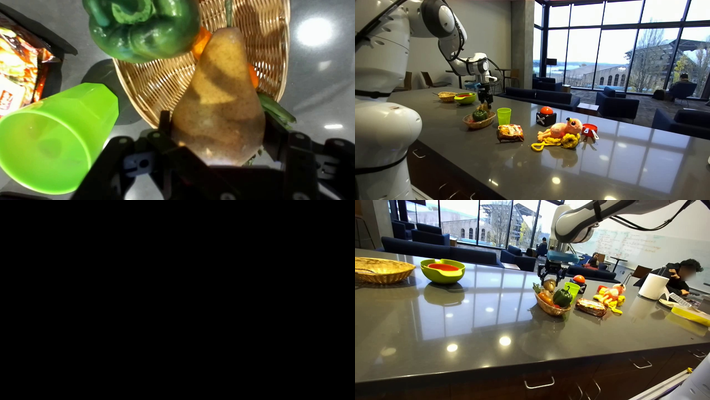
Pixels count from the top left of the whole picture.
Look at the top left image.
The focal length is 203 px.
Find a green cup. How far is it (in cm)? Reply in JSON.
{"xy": [89, 111], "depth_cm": 19.9}
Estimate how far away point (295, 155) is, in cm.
9.7
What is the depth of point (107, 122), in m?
0.228
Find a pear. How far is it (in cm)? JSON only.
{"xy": [218, 97], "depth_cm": 13.2}
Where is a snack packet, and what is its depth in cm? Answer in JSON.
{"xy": [19, 69], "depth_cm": 23.4}
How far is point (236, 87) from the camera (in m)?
0.132
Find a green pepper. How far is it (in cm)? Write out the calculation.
Location: (144, 33)
Edges: (90, 31), (198, 31)
Size in the image = 198 - 90 = 108 px
True size: about 7.6 cm
Distance from the camera = focal length * true size / size in the image = 203 * 7.6 / 108 = 14.3 cm
